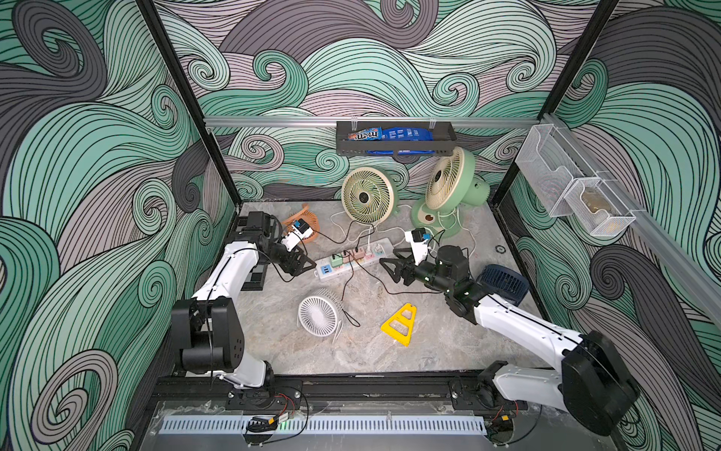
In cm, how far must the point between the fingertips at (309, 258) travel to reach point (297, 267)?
9.8
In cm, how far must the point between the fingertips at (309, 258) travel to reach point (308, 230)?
12.0
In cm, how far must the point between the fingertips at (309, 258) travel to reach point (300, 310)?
15.6
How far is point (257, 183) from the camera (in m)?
1.207
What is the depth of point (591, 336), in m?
0.441
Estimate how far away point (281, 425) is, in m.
0.707
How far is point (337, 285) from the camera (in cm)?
96.8
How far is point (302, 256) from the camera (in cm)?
76.7
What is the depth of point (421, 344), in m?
0.839
